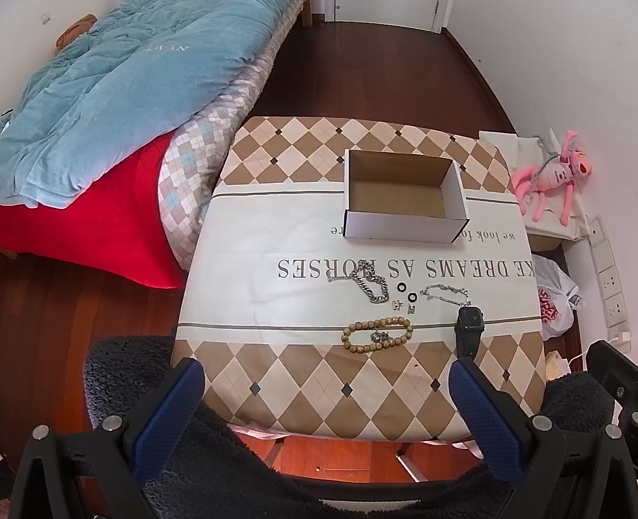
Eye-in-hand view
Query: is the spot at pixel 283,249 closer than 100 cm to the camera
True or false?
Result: true
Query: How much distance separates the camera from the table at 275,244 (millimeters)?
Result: 451 mm
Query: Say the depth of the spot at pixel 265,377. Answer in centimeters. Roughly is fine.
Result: 37 cm
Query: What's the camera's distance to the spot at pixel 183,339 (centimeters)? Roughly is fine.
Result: 39 cm
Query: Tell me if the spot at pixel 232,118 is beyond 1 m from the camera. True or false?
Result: false
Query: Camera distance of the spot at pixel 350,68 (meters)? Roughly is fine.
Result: 1.45 m
